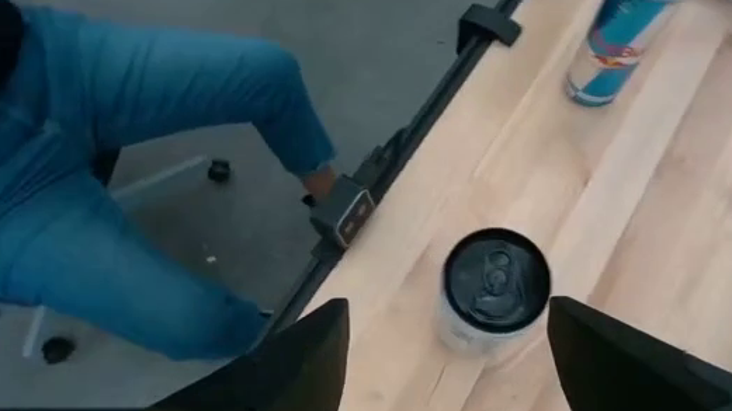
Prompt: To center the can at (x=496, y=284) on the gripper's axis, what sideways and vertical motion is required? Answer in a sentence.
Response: The in-plane displacement from the gripper axis to the can at (x=496, y=284) amounts to 3.2 cm right and 4.8 cm down.

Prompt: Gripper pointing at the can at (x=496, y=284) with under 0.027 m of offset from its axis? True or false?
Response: false

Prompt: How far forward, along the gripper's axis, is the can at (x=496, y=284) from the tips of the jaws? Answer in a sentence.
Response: The forward distance from the fingertips along the gripper's axis to the can at (x=496, y=284) is 11.0 cm.

